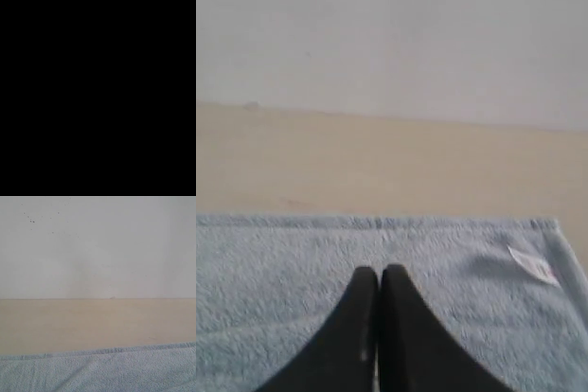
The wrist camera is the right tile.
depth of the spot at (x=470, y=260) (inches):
16.3
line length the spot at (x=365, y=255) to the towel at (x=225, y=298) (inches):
4.7
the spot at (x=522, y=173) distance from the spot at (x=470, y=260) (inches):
7.1
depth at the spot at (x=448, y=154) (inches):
23.0
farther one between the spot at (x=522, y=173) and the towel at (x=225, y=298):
spot at (x=522, y=173)
